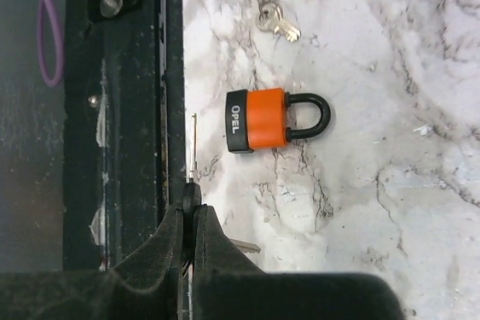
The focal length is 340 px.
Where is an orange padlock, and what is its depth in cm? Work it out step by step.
Position in the image: (255, 113)
Edge pixels: (226, 122), (330, 116)
Apparent size = √((330 − 226)² + (122 − 116)²) = 104 px
True size ≈ 7.2 cm
Distance = focal length × true size ÷ apparent size = 340 × 7.2 ÷ 104 = 23.5 cm
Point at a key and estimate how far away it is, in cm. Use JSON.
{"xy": [270, 21], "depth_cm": 25.9}
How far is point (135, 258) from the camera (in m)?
0.09
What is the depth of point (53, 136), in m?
0.37
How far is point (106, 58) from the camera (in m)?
0.34
